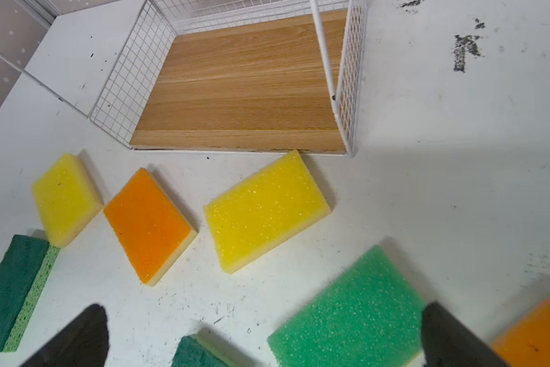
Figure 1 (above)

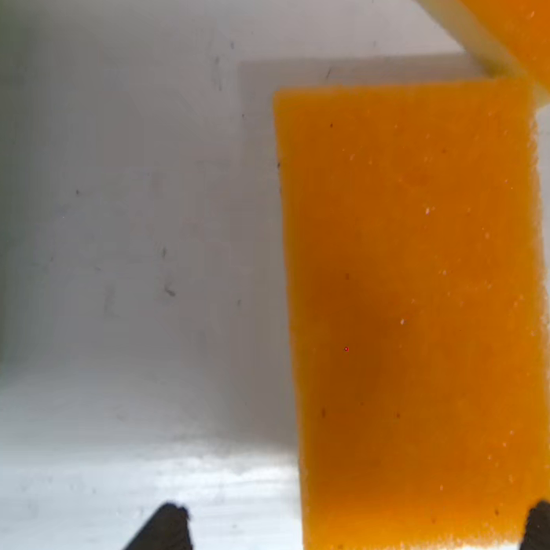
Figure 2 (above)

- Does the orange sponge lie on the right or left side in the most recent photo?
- Right
